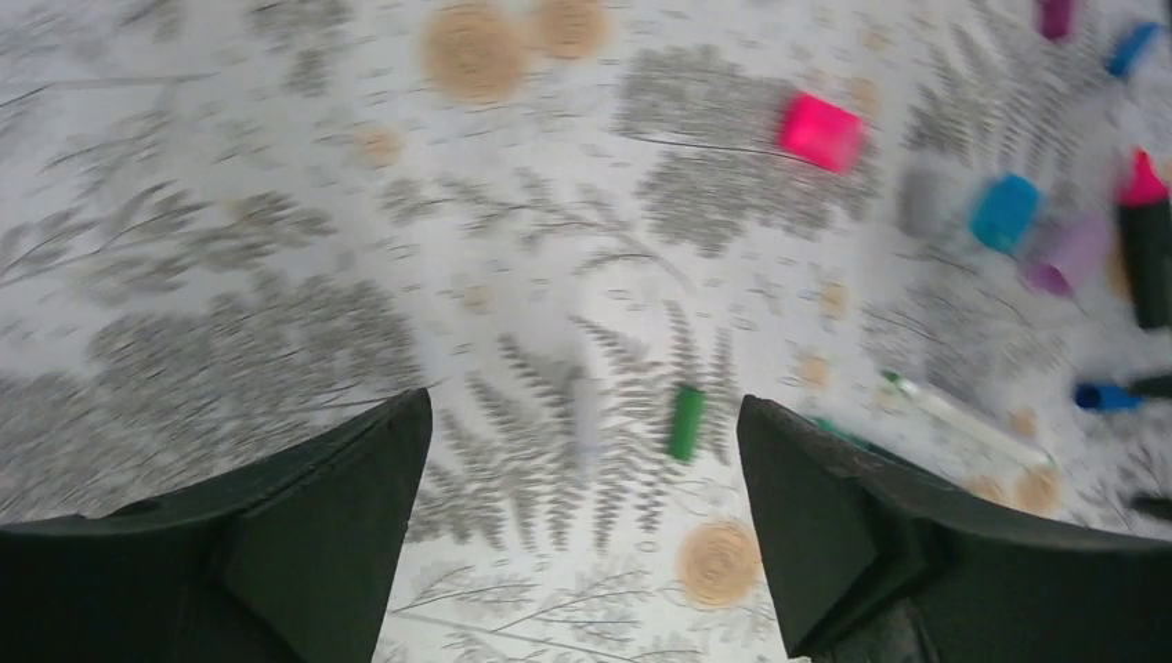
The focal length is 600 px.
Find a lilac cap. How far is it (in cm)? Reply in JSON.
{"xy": [1071, 258], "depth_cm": 29.1}
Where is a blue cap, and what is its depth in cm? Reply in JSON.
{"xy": [1006, 210], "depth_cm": 28.5}
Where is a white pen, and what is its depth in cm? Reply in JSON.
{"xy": [929, 399], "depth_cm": 28.6}
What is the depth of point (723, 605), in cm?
26.7
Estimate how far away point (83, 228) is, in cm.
19.8
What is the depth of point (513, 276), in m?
0.236
